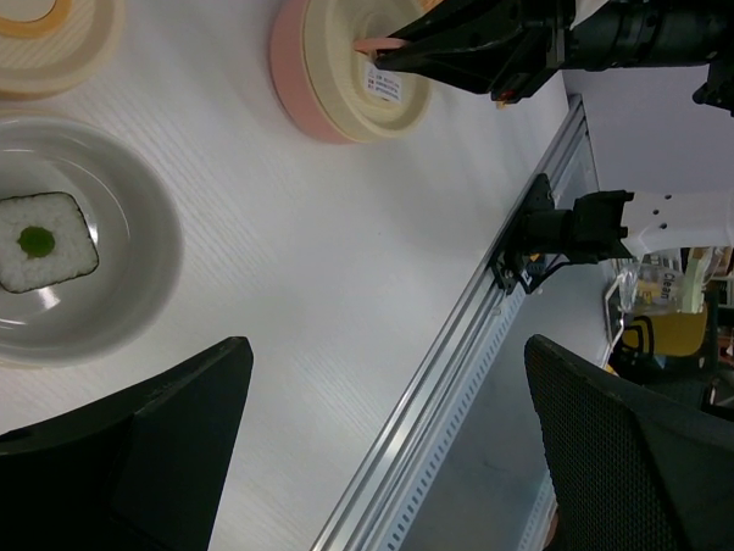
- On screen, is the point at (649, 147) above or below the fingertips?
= Above.
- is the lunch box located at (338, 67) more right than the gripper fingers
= No.
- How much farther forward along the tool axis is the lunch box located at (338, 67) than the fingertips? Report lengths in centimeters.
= 22.5
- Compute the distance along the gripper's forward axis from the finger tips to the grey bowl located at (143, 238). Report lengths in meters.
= 0.104
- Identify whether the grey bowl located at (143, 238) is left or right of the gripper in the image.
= left
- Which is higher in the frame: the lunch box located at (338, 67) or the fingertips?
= The lunch box located at (338, 67).
